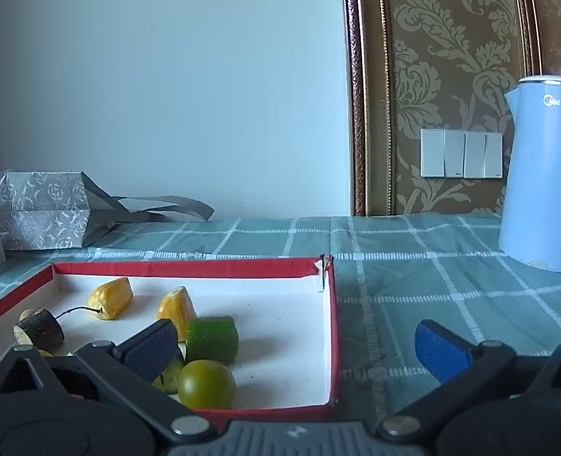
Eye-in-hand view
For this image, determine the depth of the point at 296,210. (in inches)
29
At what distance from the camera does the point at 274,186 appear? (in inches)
29
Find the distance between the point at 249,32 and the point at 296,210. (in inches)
15
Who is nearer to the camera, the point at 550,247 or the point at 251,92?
point at 550,247
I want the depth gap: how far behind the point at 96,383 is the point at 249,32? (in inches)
23
